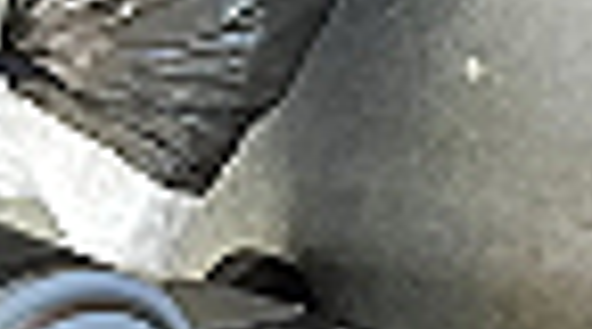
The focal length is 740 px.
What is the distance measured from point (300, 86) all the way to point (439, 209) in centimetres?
22.6

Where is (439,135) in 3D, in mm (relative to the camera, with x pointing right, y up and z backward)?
(139, 29, -719)

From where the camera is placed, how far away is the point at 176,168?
0.621m

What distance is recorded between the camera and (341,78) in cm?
80.4

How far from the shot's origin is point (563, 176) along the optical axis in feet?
2.095

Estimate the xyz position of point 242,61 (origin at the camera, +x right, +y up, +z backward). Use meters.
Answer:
(-0.044, 0.085, -0.606)

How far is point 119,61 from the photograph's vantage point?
0.614 m

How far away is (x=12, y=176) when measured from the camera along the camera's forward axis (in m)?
0.656

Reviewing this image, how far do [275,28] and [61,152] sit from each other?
203mm

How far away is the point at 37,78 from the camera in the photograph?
25.79 inches

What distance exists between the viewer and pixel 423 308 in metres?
0.747

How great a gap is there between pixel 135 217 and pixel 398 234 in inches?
11.11

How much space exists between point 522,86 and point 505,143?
54 mm

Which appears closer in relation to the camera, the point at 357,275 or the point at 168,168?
the point at 168,168

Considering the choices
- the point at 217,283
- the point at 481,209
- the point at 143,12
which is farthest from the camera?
the point at 217,283

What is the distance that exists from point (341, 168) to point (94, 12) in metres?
0.324

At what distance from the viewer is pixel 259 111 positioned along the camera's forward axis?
650mm

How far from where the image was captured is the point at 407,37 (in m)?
0.740

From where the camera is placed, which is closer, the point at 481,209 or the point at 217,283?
the point at 481,209

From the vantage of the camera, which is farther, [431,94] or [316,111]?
[316,111]

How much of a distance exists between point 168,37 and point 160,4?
28 millimetres

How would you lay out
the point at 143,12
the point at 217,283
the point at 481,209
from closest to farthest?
the point at 143,12 → the point at 481,209 → the point at 217,283

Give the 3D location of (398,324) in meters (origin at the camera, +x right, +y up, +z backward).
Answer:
(0.103, -0.159, -0.769)
